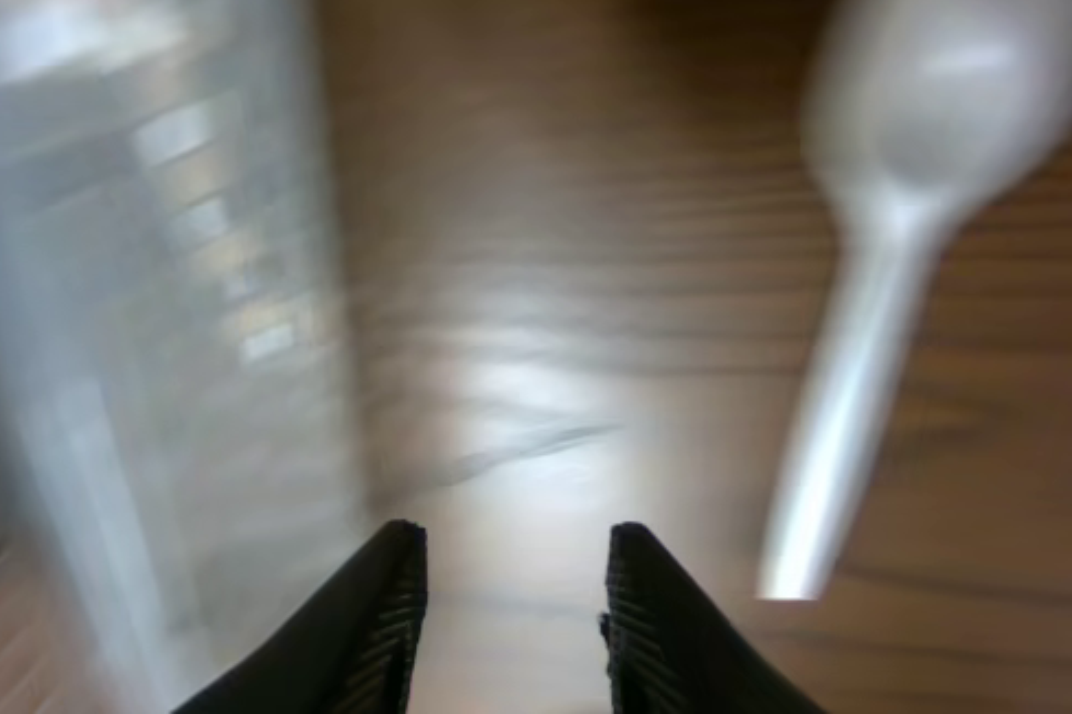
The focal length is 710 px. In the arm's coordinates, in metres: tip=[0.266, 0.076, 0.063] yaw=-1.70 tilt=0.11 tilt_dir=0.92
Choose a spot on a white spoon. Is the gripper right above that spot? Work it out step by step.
White spoon: pixel (974, 31)
Going straight down, the gripper lands at: (545, 345)
Gap right in the image ≈ 0.079 m
Gap up in the image ≈ 0.069 m
Image right, in the arm's axes = (cos(yaw), sin(yaw)) = (cos(-1.70), sin(-1.70)) = (-0.129, -0.992)
Image up, in the arm's axes = (-sin(yaw), cos(yaw)) = (0.992, -0.129)
Move = gap right × image right + gap up × image up = 0.079 × (-0.129, -0.992) + 0.069 × (0.992, -0.129) = (0.058, -0.087) m
New position = tip + move = (0.266, 0.076) + (0.058, -0.087) = (0.324, -0.011) m
Distance to move = √(0.058² + (-0.087)²) = 0.105 m
Lined up (within 0.02 m)? 0.105 ≥ 0.02, so no
